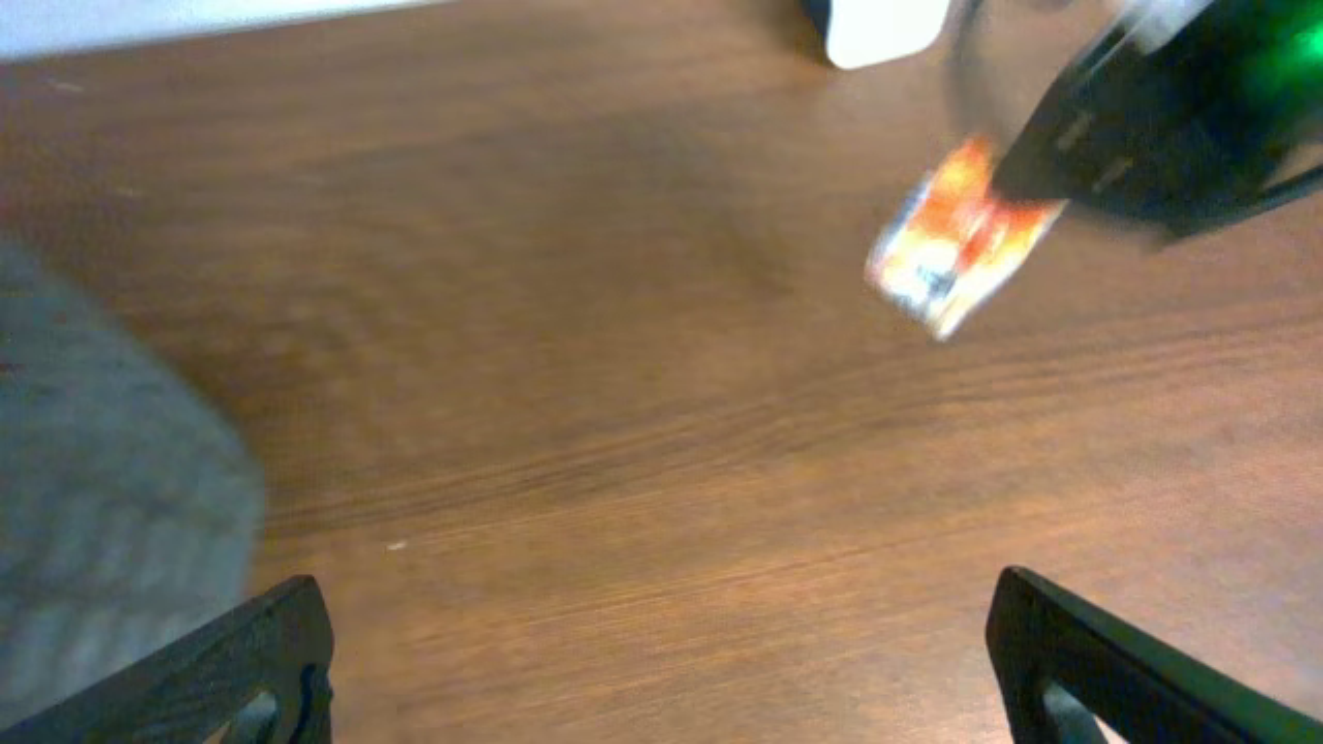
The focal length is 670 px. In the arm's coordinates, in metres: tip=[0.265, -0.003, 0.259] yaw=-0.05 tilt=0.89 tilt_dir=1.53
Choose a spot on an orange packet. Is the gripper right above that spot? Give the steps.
Orange packet: at (962, 236)
Where the gripper would land: (666, 660)
Offset right in the picture ≈ 0.126 m
Offset up in the picture ≈ 0.164 m
Picture right, in the arm's axes = (cos(yaw), sin(yaw)) = (cos(-0.05), sin(-0.05)) = (0.999, -0.050)
Picture up, in the arm's axes = (-sin(yaw), cos(yaw)) = (0.050, 0.999)
Move = offset right × picture right + offset up × picture up = 0.126 × (0.999, -0.050) + 0.164 × (0.050, 0.999) = (0.134, 0.158) m
Target = tip + move = (0.265, -0.003) + (0.134, 0.158) = (0.399, 0.155) m
Length of the move = √(0.134² + 0.158²) = 0.207 m
Lined up (within 0.02 m)? 0.207 ≥ 0.02, so no
